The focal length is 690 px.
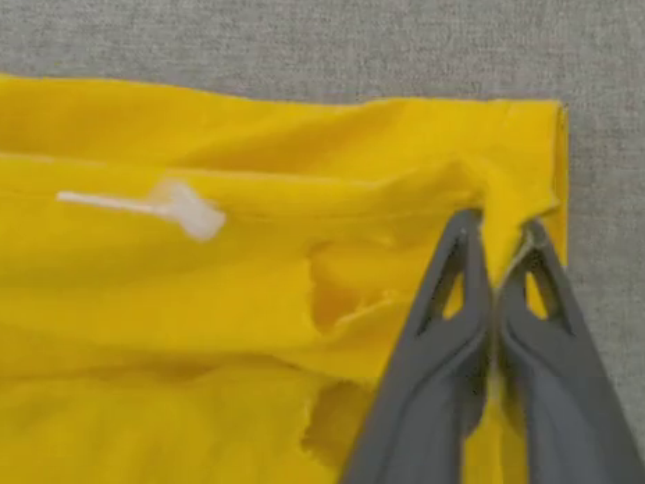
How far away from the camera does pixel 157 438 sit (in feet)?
0.511

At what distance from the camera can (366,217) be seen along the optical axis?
13.8 cm

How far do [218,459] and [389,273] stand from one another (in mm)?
50

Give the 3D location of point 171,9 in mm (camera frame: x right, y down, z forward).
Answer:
(-40, -62, 190)

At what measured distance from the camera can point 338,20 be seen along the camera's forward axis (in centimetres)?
17.8

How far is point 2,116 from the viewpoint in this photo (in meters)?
0.176

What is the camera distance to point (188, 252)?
0.487 feet

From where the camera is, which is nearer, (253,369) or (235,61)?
(253,369)

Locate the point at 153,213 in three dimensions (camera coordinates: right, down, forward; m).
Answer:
(-0.032, -0.006, 0.146)

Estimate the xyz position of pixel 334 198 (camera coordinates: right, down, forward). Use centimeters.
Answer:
(0.2, -0.9, 13.8)

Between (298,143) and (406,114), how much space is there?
0.98 inches

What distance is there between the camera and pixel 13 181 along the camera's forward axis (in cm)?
15.4

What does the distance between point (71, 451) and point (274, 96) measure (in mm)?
87

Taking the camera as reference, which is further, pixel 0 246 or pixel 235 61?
pixel 235 61

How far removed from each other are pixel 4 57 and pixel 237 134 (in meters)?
0.076

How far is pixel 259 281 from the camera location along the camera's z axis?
0.485 ft

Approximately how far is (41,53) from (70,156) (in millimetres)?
41

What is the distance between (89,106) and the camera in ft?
0.564

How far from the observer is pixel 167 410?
15.7cm

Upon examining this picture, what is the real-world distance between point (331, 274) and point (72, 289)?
0.176 feet
